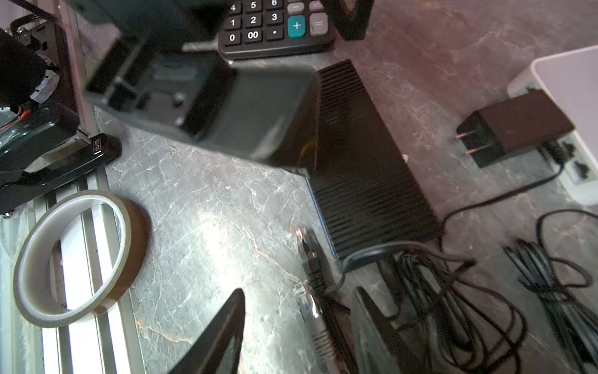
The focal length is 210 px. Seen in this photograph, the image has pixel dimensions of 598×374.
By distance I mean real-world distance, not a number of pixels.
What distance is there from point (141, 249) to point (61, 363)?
85mm

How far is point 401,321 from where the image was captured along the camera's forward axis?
13.5 centimetres

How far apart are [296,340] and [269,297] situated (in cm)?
3.0

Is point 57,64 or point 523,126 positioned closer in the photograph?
point 523,126

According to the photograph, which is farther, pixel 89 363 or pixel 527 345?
pixel 89 363

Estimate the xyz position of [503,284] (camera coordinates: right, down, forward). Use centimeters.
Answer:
(13.4, 6.2, 13.5)

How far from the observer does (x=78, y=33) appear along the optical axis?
265 mm

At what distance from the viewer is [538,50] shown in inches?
7.32

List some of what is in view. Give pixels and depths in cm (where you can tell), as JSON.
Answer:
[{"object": "clear plastic plug", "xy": [302, 296]}, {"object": "black stapler", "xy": [48, 155], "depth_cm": 17.0}, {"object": "black calculator", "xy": [275, 26], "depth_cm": 20.9}, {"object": "black boot", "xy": [316, 274], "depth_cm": 13.8}, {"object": "grey marbled table", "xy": [210, 210], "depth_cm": 17.2}]

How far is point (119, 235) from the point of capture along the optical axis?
174 millimetres

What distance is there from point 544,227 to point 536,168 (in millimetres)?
42

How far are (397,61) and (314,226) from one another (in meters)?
0.17

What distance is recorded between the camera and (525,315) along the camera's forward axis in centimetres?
12.9

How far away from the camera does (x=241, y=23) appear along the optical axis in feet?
0.69

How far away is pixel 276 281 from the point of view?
0.494 feet

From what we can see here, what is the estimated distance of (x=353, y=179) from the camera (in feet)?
0.46

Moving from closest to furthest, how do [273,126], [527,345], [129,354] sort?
[273,126] → [527,345] → [129,354]

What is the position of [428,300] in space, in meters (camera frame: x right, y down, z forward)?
(0.084, 0.070, 0.133)
